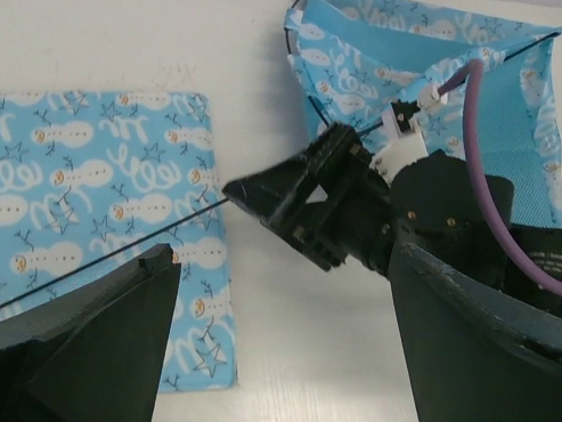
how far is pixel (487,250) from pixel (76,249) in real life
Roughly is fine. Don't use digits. three hundred seventy-three millimetres
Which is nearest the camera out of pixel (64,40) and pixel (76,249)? pixel (76,249)
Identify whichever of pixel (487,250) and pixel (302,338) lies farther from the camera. pixel (302,338)
